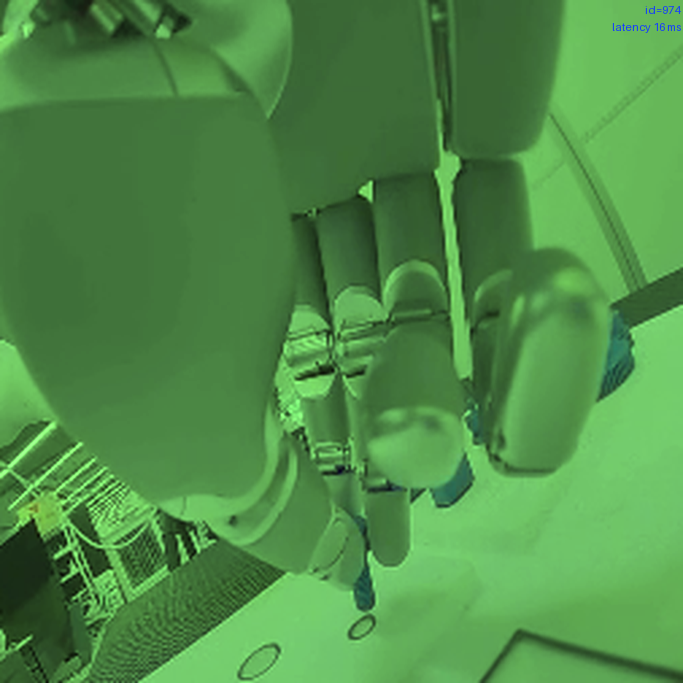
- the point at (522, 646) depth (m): 0.061
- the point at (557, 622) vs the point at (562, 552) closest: point at (557, 622)
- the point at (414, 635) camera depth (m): 0.106
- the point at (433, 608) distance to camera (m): 0.115
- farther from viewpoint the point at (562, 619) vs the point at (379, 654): point at (379, 654)
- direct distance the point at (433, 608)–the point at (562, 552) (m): 0.048
